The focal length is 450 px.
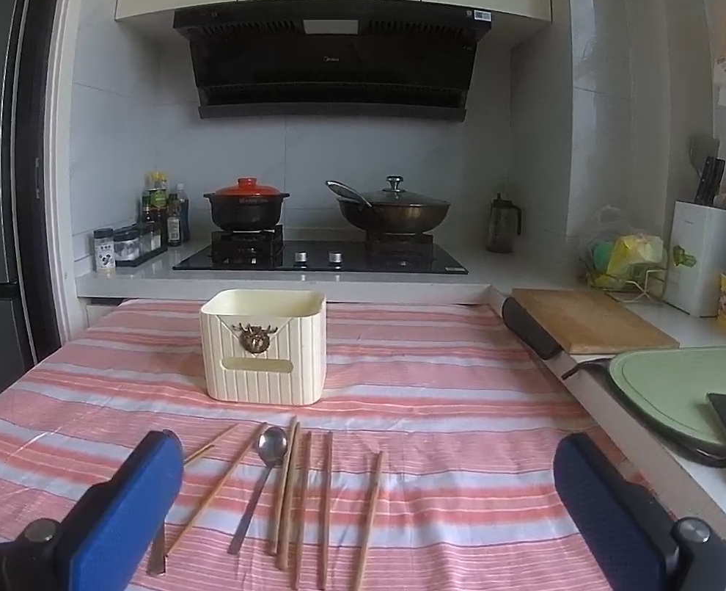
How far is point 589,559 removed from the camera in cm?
31.0

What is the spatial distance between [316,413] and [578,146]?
3.067ft

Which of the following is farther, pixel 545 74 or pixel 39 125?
pixel 545 74

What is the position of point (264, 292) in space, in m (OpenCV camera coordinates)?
(-0.148, -0.004, 0.667)

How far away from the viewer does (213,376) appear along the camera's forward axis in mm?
580

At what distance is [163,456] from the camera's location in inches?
4.01

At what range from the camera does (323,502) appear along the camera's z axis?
406 millimetres

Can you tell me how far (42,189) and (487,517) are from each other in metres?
1.10

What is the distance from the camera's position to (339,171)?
1511mm

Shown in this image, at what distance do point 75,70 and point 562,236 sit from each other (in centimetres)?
133.8

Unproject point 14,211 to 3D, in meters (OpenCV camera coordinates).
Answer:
(-0.870, -0.212, 0.862)

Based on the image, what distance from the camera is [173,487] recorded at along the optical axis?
10.6 cm

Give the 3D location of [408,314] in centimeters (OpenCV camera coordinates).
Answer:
(9.6, 4.1, 96.3)

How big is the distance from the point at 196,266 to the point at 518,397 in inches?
33.39

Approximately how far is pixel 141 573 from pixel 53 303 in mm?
894

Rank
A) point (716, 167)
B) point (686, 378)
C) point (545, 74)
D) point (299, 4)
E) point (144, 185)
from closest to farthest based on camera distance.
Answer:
point (686, 378), point (716, 167), point (299, 4), point (545, 74), point (144, 185)

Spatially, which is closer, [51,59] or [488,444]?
[488,444]

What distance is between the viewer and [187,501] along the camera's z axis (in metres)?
0.39

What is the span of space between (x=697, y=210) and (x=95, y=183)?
1506 millimetres

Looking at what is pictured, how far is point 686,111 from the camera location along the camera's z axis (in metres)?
0.83

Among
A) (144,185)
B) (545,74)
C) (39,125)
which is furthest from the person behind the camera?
(144,185)

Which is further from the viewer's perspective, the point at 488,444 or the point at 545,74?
the point at 545,74

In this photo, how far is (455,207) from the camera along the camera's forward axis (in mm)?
1547
